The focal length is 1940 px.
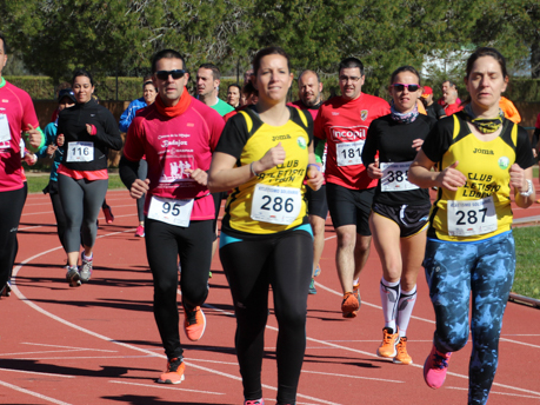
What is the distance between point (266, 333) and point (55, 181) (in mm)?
5574

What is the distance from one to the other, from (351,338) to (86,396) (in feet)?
14.6

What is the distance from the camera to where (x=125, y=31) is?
50.4 meters

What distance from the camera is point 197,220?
12.9 meters

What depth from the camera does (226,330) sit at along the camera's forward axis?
1706 cm

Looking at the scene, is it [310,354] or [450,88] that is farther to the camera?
[450,88]

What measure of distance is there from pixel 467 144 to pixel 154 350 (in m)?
5.54

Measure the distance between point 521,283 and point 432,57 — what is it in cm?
3818

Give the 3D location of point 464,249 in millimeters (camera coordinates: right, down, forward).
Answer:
(1043, 250, 10434)

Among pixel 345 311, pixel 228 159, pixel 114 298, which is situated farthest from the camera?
pixel 114 298

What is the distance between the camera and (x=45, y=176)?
55.8m

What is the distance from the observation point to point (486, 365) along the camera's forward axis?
1038 cm

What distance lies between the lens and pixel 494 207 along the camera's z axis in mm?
10439

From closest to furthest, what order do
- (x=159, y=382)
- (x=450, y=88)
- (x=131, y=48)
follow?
(x=159, y=382) → (x=450, y=88) → (x=131, y=48)

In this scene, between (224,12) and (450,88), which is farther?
(224,12)

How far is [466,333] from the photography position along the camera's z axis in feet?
35.0

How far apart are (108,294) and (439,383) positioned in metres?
10.0

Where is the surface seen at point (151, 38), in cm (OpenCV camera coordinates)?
(-314, -434, 5133)

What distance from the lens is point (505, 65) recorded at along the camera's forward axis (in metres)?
10.7

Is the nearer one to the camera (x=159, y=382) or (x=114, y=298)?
(x=159, y=382)

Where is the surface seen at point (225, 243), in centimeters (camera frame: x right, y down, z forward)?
(-24, 22, 1048)

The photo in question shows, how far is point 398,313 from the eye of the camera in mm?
14800

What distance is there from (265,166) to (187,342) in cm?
635
